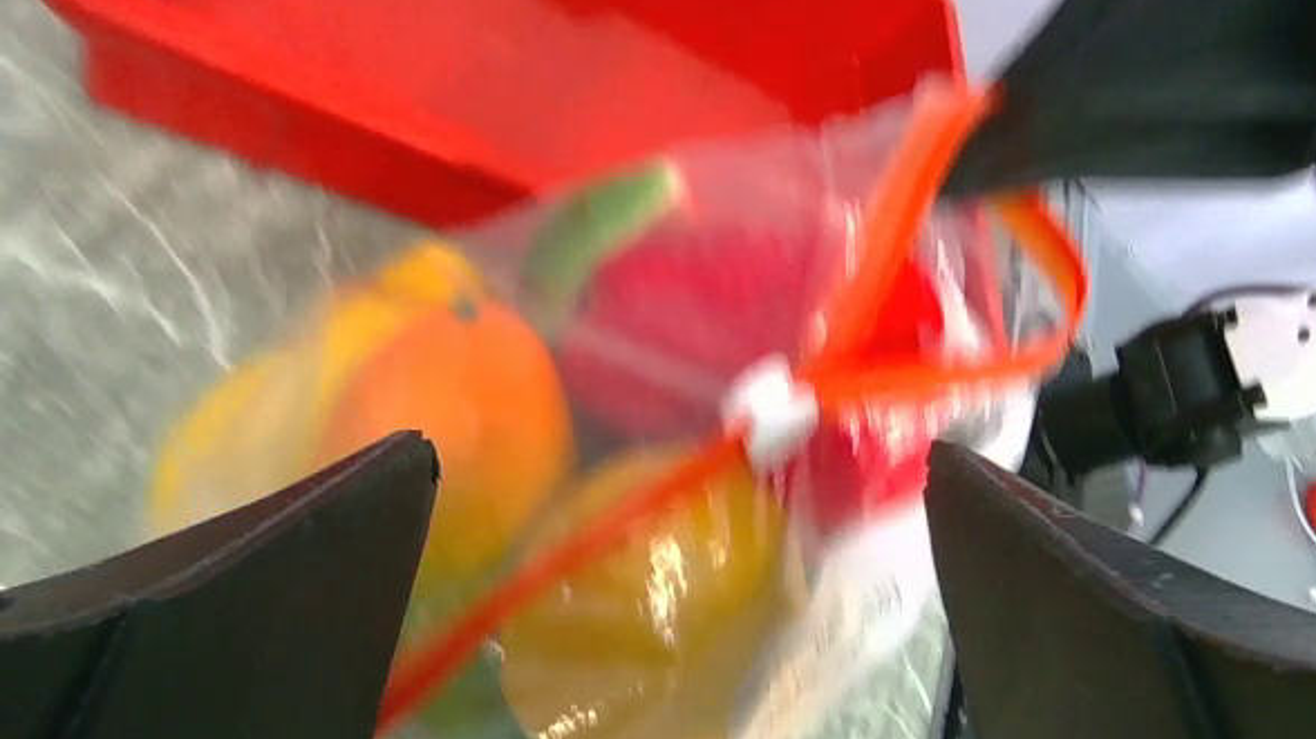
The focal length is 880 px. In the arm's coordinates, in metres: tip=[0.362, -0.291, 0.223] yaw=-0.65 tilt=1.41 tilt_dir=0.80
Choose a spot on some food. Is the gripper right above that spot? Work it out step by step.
Food: at (464, 375)
Spot straight below the gripper: (347, 635)
Offset right in the image ≈ -0.022 m, after correcting for the viewing angle (in raw pixels, the point is right of the landing spot)
Offset up in the image ≈ 0.031 m
Image right, in the arm's axes = (cos(yaw), sin(yaw)) = (cos(-0.65), sin(-0.65)) = (0.796, -0.605)
Image up, in the arm's axes = (-sin(yaw), cos(yaw)) = (0.605, 0.796)
Move = offset right × image right + offset up × image up = -0.022 × (0.796, -0.605) + 0.031 × (0.605, 0.796) = (0.001, 0.038) m
Target = tip + move = (0.362, -0.291) + (0.001, 0.038) = (0.363, -0.253) m
Length of the move = √(0.001² + 0.038²) = 0.038 m
Lined up (within 0.02 m)? 0.038 ≥ 0.02, so no
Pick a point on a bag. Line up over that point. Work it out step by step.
Bag: at (605, 543)
Spot straight below the gripper: (347, 635)
Offset right in the image ≈ 0.006 m
Offset up in the image ≈ -0.006 m, after correcting for the viewing angle (in raw pixels, the point is above the landing spot)
Image right, in the arm's axes = (cos(yaw), sin(yaw)) = (cos(-0.65), sin(-0.65)) = (0.796, -0.605)
Image up, in the arm's axes = (-sin(yaw), cos(yaw)) = (0.605, 0.796)
Move = offset right × image right + offset up × image up = 0.006 × (0.796, -0.605) + (-0.006) × (0.605, 0.796) = (0.001, -0.008) m
Target = tip + move = (0.362, -0.291) + (0.001, -0.008) = (0.363, -0.299) m
Length of the move = √(0.001² + (-0.008)²) = 0.008 m
Lined up already (within 0.02 m)? 0.008 < 0.02, so yes
